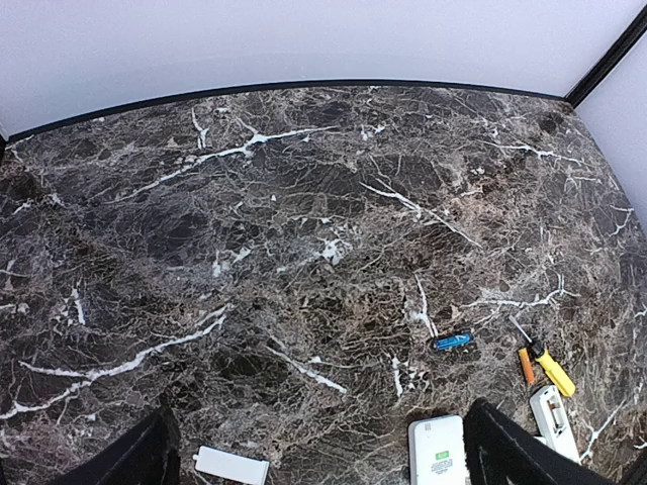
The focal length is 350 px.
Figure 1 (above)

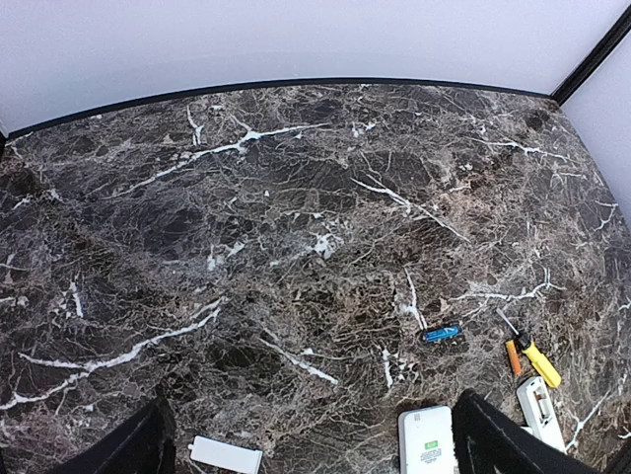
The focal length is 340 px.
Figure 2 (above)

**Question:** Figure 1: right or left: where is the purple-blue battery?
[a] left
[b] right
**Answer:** b

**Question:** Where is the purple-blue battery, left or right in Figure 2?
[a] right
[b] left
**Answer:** a

